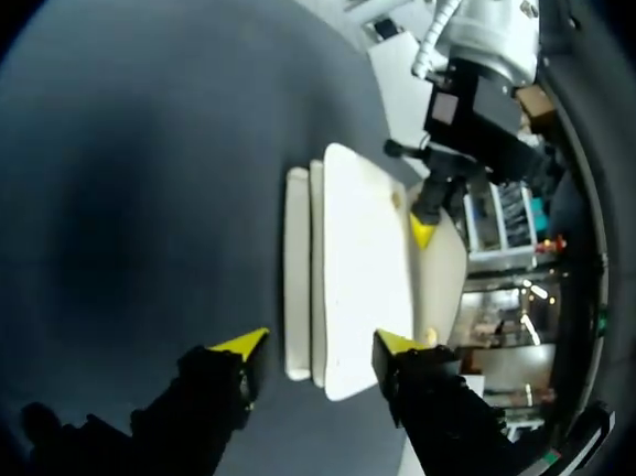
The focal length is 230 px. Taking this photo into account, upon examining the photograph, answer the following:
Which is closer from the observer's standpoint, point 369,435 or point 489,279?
point 369,435

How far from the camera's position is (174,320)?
124mm

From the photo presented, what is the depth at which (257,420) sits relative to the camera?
147 mm

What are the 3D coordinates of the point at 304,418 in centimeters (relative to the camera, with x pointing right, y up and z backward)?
(-1.4, -17.7, -18.1)

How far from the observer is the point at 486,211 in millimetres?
2267

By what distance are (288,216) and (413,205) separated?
0.125 meters

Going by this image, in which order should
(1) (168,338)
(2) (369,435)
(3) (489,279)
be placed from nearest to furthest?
(1) (168,338) < (2) (369,435) < (3) (489,279)

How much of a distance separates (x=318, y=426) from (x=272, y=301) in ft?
0.506

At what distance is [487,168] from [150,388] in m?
0.303

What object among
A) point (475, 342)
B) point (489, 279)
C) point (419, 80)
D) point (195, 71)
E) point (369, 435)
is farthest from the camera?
point (475, 342)

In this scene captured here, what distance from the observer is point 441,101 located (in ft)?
0.496

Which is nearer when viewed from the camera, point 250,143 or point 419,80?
point 250,143

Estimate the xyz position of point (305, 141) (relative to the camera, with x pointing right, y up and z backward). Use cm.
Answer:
(-1.4, 10.7, -24.5)

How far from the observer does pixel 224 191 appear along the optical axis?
0.167 m

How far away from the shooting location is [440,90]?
0.490 ft

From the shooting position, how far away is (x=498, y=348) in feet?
9.101

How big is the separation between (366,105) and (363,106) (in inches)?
0.89

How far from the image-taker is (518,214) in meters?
1.744

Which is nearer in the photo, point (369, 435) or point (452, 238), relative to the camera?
point (452, 238)

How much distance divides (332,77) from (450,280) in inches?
13.52

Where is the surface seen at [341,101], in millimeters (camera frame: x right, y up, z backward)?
(36, 213, -322)

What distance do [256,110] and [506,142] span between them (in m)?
0.221

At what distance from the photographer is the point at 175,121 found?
0.138 meters
